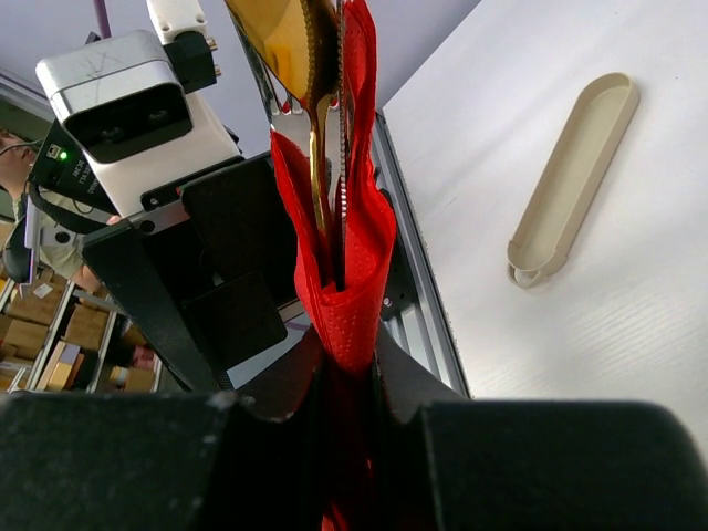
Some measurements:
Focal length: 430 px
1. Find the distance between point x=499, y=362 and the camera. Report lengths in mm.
That's 386 mm.
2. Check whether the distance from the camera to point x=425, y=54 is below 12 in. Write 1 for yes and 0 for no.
0
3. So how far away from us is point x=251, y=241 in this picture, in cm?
Depth: 20.0 cm.
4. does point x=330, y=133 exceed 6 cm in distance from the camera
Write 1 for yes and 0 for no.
1
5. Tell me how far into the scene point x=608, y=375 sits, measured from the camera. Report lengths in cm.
Looks like 31.3 cm.
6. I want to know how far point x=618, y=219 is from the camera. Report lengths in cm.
Its depth is about 34.8 cm.
